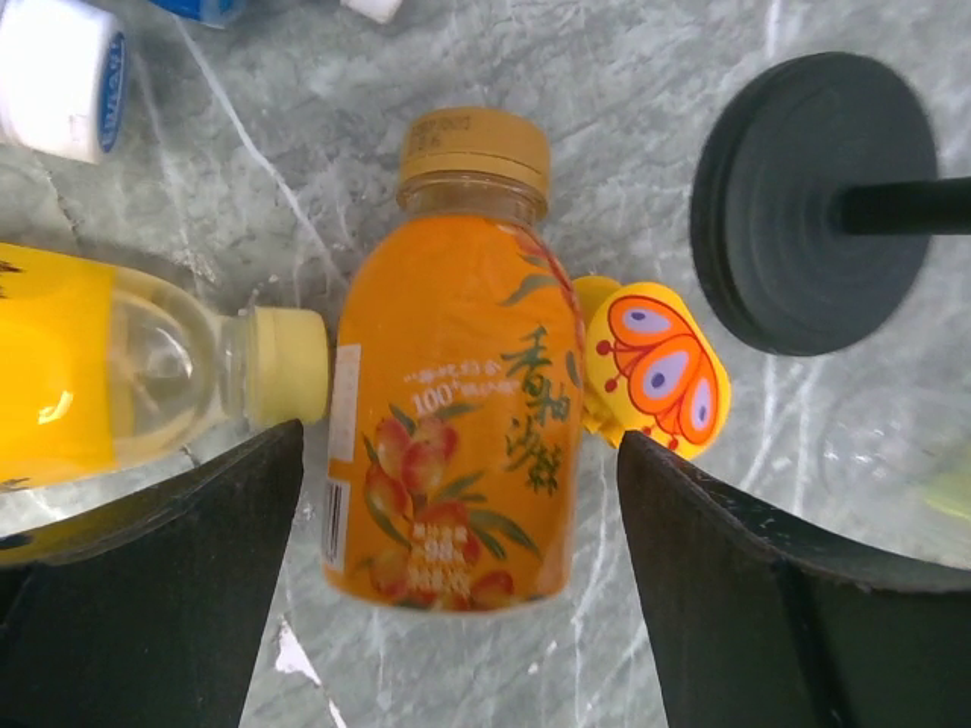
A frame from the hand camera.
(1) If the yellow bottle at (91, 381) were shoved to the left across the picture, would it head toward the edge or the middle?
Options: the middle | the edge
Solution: the edge
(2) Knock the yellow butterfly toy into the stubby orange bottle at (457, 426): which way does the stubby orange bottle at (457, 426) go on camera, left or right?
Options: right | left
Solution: left
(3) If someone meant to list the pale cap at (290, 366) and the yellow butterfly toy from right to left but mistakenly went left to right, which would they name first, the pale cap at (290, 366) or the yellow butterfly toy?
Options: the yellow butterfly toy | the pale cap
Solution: the pale cap
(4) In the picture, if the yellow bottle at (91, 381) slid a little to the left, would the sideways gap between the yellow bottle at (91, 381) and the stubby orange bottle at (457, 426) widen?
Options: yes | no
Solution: yes
